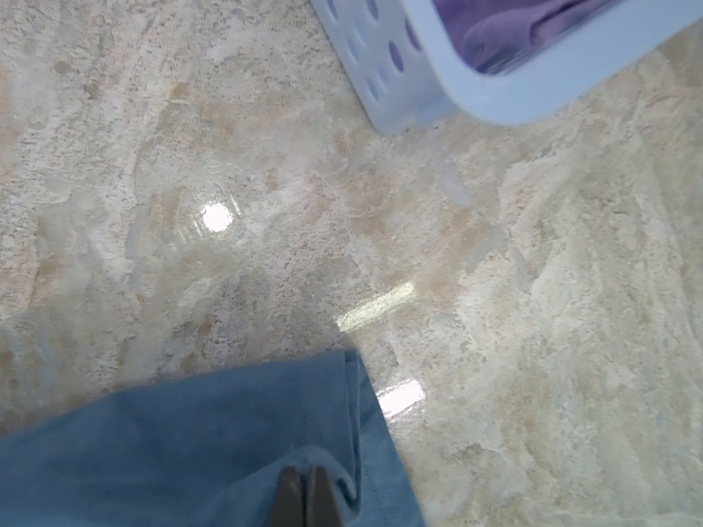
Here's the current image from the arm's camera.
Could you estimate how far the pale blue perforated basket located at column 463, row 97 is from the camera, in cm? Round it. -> around 8 cm
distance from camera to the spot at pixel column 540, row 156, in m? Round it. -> around 0.18 m
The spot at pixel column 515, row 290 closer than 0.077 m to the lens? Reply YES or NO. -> NO
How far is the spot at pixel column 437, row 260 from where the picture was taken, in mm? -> around 176 mm
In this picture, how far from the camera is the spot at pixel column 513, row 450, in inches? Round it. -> around 8 in
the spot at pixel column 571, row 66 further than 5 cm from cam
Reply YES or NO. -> YES
